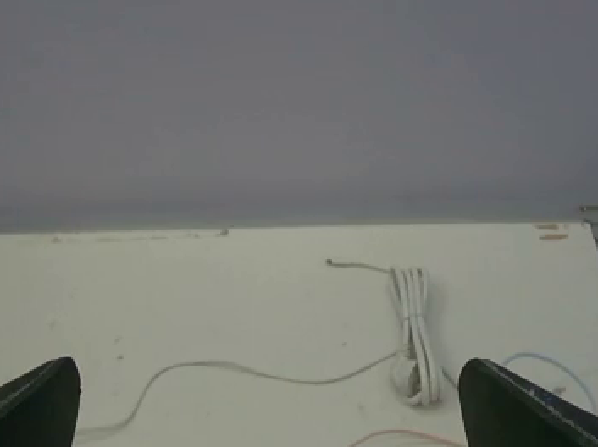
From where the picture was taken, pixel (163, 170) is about 851 mm away.
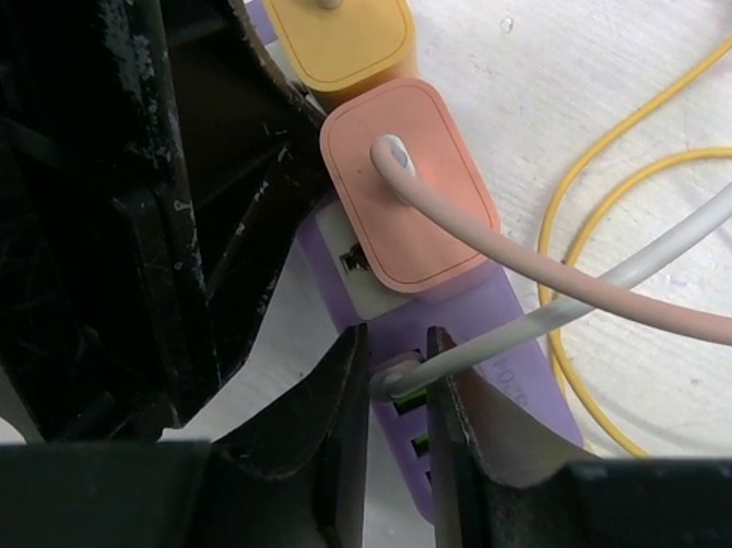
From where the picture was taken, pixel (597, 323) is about 183 mm away.
